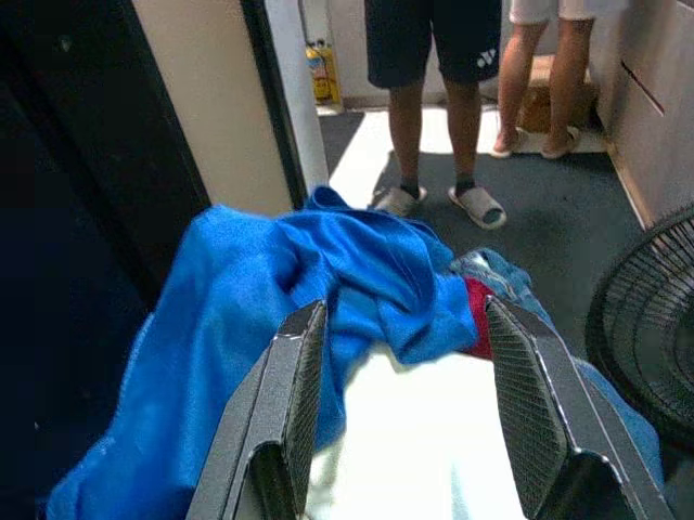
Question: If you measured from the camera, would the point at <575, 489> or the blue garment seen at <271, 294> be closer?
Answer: the point at <575, 489>

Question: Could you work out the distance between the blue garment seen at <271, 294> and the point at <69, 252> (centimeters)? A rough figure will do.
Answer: 15 centimeters

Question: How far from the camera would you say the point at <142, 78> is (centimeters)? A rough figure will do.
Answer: 33 centimeters

